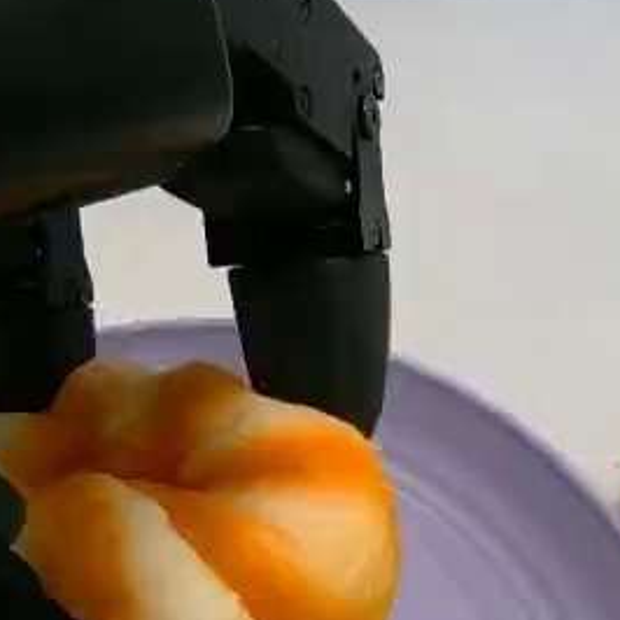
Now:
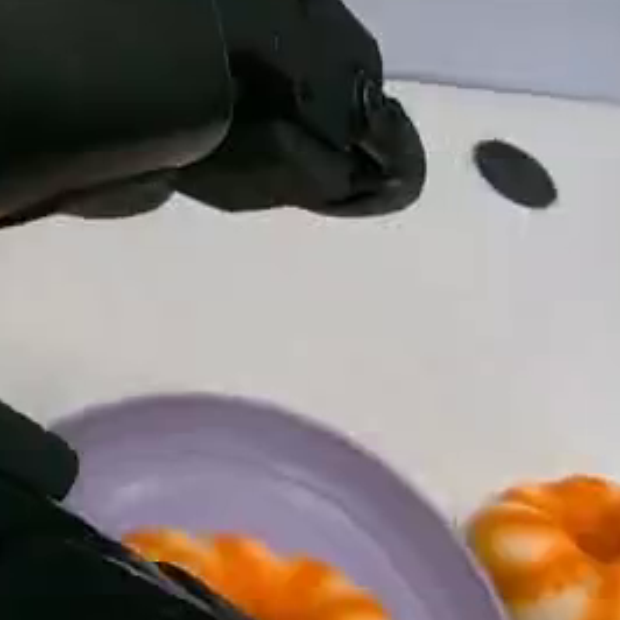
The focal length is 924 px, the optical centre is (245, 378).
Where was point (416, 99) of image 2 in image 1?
[557, 5]
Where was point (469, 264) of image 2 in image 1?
out of view
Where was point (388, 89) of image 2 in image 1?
[524, 0]
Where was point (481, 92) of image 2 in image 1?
out of view
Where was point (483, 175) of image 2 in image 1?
out of view
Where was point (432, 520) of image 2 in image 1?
[547, 468]
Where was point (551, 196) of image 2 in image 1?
out of view
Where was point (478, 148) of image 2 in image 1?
out of view
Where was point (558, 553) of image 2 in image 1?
out of view
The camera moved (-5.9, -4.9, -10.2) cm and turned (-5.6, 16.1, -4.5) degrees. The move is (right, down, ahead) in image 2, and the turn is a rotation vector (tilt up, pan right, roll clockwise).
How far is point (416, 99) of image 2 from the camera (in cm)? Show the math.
Match in image 1: (557, 5)
Lens distortion: too large to triangulate
Estimated depth: about 54.8 cm
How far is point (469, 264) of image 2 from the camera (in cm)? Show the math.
Match in image 1: out of view, so can't triangulate
Estimated depth: about 47.4 cm
